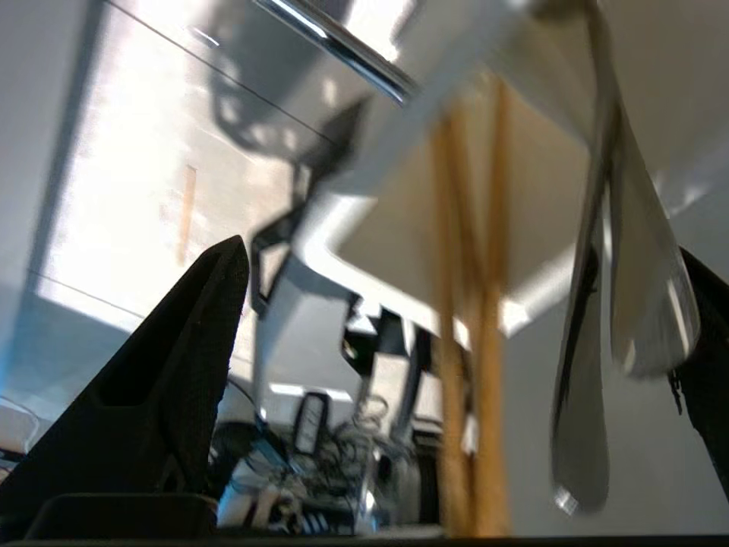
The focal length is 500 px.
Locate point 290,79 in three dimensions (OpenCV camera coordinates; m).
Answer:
(-0.108, -0.286, 0.738)

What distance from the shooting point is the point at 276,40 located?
0.701 meters

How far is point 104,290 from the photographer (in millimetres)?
1091

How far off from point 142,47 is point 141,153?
18.2 centimetres

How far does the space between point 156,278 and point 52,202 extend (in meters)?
0.227

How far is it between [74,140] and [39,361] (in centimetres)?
71.2

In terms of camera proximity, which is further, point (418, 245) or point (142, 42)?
point (142, 42)

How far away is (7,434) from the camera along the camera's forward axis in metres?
1.548

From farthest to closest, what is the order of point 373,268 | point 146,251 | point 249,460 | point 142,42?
1. point 249,460
2. point 146,251
3. point 142,42
4. point 373,268

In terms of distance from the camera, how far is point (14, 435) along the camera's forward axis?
1.544 metres

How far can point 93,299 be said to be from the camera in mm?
1114

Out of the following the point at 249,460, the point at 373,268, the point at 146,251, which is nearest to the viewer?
the point at 373,268

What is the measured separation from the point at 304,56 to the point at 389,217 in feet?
2.033

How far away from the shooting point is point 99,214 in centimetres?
94.9

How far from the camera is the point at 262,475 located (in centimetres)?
156.9

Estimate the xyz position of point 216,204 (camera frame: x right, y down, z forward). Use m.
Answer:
(-0.266, -0.123, 0.909)

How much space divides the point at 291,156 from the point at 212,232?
24.1 centimetres

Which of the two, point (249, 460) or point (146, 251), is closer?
point (146, 251)

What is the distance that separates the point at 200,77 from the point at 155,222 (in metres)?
0.318

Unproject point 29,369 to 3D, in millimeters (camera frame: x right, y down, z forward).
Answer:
(-860, 248, 1323)

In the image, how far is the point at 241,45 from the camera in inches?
27.97

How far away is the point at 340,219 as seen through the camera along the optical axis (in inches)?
5.75

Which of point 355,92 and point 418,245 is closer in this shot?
point 418,245
